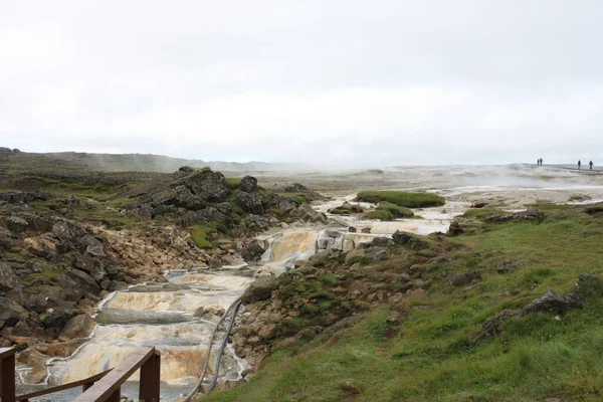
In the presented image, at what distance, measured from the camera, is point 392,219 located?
138 feet

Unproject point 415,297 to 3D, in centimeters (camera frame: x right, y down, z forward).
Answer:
(379, 322, 1598)

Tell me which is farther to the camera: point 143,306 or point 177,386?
point 143,306

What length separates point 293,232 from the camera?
36.0m

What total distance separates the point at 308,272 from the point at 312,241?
12.0 metres

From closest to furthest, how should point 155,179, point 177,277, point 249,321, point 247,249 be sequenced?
1. point 249,321
2. point 177,277
3. point 247,249
4. point 155,179

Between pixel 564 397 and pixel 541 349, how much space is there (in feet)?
5.62

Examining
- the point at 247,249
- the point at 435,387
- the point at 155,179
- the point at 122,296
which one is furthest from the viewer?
the point at 155,179

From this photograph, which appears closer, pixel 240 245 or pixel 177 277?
pixel 177 277

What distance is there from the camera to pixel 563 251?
19047mm

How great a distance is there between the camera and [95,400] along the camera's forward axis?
12.4ft

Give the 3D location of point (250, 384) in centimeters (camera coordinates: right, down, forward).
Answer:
(-136, 491, 1287)

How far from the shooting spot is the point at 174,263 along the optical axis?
3078 centimetres

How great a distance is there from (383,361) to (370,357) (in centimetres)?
49

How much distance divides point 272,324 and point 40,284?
36.5 feet

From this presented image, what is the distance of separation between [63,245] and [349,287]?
54.3ft

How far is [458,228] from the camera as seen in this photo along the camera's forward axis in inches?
1130

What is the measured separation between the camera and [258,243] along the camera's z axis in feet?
116

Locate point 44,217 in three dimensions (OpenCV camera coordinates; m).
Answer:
(-15.82, 1.02, 29.61)

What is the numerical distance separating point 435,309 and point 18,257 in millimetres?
20139

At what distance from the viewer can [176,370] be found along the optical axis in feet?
53.4

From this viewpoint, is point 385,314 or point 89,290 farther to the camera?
point 89,290

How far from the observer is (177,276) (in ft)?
93.4
